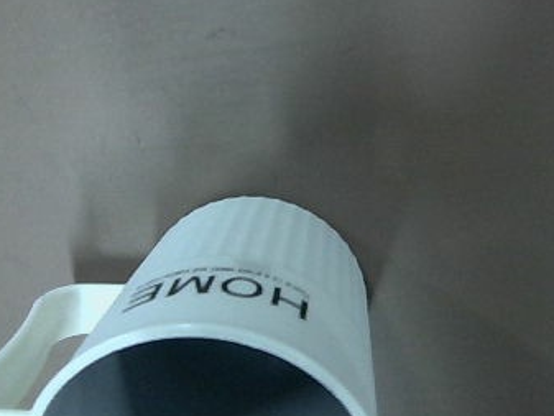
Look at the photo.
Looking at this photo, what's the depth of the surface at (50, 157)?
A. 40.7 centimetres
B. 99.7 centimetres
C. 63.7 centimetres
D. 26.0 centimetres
D
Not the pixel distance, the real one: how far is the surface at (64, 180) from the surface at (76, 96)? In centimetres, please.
2.9 centimetres
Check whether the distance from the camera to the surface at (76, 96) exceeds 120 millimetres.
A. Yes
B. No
A
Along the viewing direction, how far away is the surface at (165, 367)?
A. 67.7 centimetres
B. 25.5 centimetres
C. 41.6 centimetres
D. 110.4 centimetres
B
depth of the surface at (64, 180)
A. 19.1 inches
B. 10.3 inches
B
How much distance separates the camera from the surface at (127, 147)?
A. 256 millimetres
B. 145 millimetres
A
